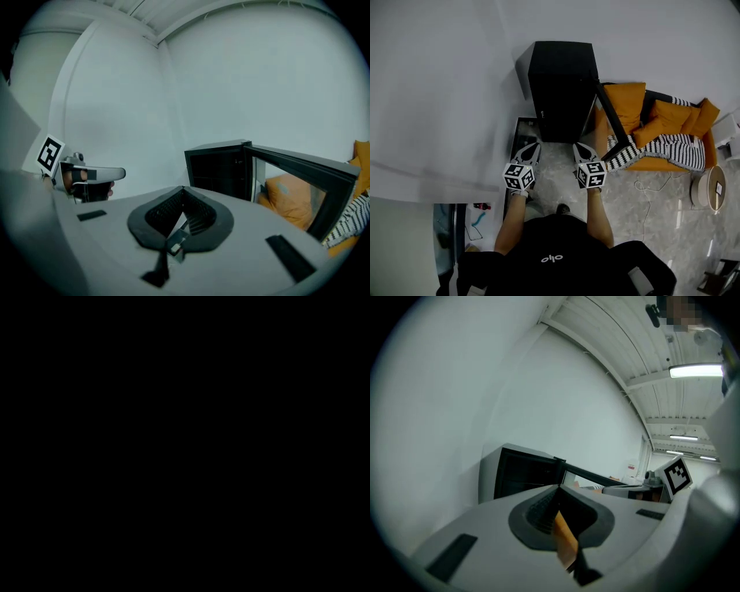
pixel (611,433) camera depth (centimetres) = 141.8
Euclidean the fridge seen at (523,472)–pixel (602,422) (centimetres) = 130.4
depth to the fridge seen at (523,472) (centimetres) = 49.4
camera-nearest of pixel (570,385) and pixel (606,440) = pixel (570,385)
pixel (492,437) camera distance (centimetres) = 64.4
